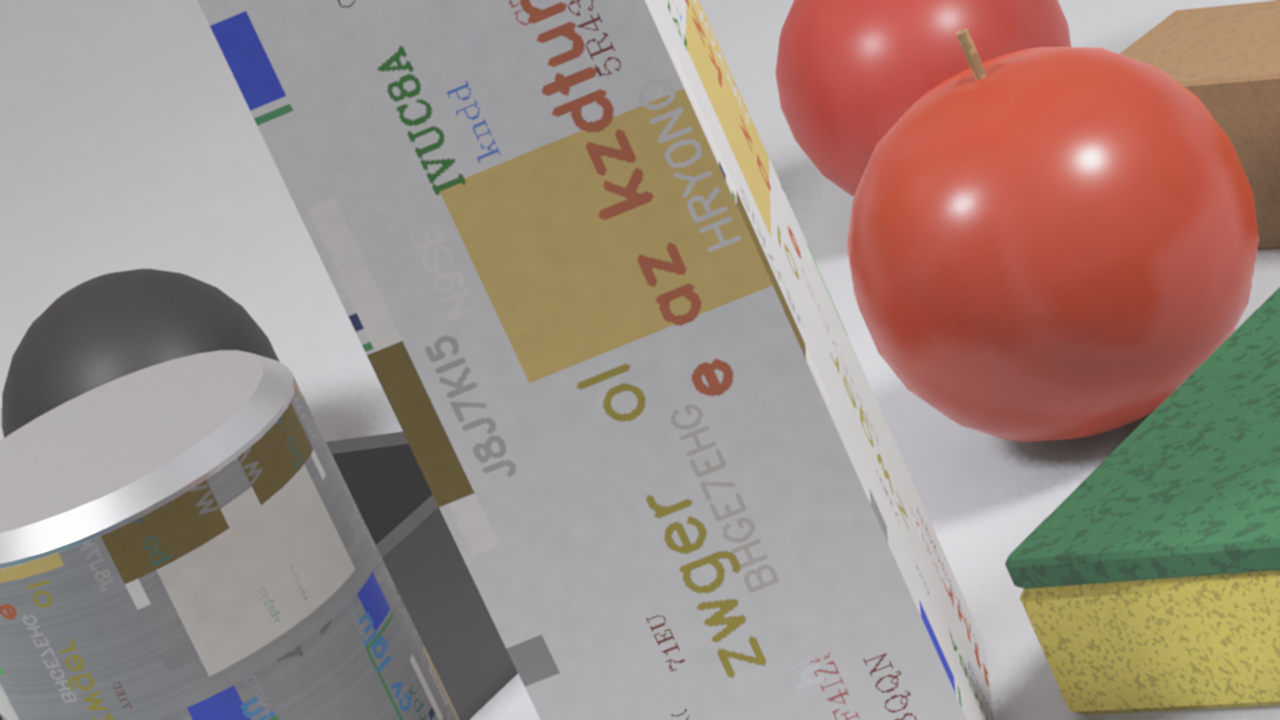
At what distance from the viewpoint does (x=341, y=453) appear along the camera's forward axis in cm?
110.9

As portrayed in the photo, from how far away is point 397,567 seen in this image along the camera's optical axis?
3.414 ft

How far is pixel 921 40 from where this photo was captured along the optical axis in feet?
3.876

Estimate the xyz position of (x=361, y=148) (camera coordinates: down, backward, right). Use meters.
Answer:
(-0.035, -0.870, -0.046)

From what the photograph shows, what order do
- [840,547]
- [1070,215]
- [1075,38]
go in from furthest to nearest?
[1075,38]
[1070,215]
[840,547]

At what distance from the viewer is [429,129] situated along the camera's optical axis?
0.869 meters

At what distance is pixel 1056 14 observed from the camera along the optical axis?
1202 millimetres

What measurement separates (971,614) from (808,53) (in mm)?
252

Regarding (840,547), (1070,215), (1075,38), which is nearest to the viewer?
(840,547)

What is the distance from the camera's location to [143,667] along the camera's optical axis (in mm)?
911

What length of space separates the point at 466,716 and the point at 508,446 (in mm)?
173

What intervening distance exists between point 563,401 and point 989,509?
0.574 feet

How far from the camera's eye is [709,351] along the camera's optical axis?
882 millimetres

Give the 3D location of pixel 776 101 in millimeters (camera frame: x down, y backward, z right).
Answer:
(-67, -1356, 35)

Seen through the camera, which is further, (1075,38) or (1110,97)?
(1075,38)

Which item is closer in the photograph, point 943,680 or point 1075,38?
point 943,680

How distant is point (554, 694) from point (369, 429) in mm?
352

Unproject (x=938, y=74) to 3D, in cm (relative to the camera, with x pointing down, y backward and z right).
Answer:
(-6.4, -118.1, 6.7)

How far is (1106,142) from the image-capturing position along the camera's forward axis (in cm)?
101.2

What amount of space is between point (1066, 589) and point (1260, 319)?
8.7cm

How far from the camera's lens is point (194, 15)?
172.5 cm

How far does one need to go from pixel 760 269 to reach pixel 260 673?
0.387 ft

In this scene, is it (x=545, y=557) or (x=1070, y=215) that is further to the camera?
(x=1070, y=215)
